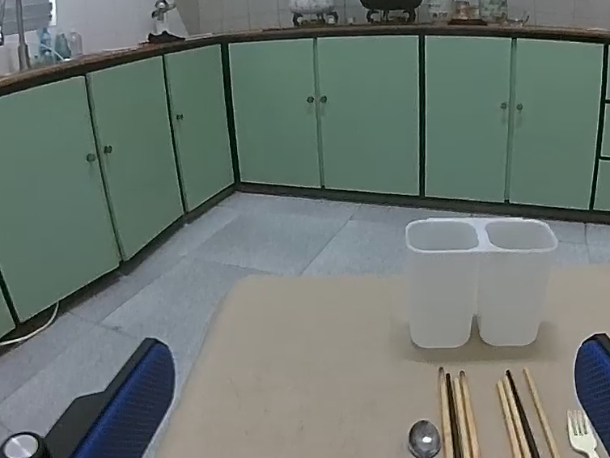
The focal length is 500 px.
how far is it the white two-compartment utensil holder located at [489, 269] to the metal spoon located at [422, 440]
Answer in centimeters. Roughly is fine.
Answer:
Best guess: 17 cm.
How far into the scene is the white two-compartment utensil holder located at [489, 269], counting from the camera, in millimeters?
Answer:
Roughly 455 mm.
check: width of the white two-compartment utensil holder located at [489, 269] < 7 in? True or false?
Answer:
true
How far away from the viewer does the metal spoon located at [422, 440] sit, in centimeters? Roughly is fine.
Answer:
38 cm.
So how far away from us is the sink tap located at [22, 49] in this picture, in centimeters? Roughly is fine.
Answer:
It's about 147 cm away.
